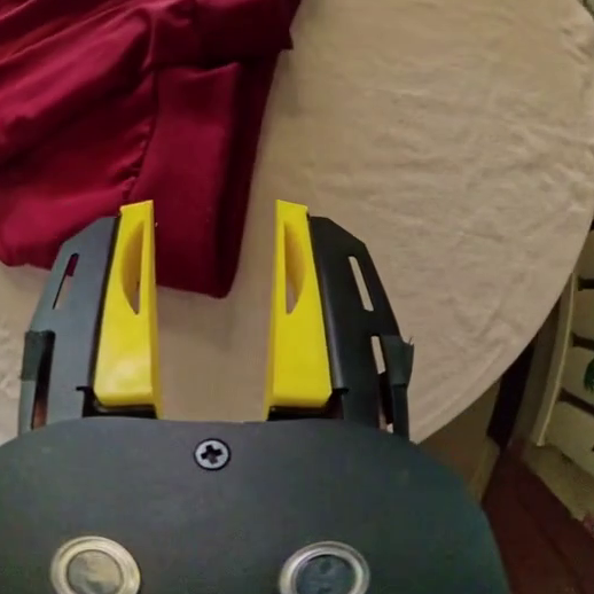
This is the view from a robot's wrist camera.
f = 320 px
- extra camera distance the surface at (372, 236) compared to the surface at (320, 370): 11.1 centimetres.
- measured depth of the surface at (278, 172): 18.5 centimetres.
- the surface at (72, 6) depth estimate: 16.5 centimetres.
